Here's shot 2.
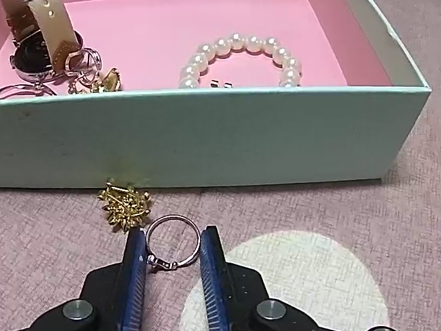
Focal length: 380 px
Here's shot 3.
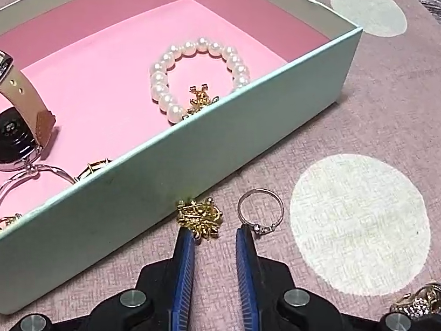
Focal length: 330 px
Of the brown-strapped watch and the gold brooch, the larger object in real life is the brown-strapped watch.
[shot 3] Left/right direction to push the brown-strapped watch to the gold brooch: right.
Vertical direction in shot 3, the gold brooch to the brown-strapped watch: up.
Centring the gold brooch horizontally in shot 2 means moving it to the right.
